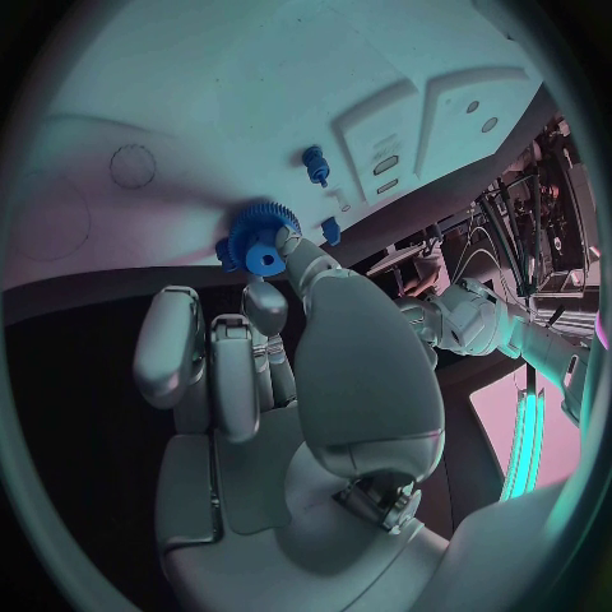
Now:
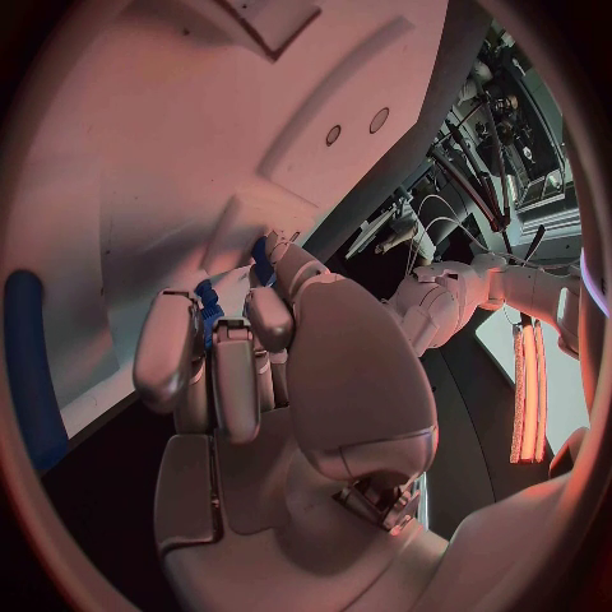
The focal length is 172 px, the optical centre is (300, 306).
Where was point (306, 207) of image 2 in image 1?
[416, 159]
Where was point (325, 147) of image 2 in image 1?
[463, 111]
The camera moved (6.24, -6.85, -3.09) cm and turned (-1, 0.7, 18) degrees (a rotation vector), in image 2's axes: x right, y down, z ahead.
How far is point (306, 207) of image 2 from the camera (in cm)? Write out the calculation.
In image 1: (416, 159)
Lens distortion: too large to triangulate
Depth: about 14.8 cm
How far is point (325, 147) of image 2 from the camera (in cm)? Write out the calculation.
In image 1: (463, 111)
Lens distortion: too large to triangulate
Depth: about 8.9 cm
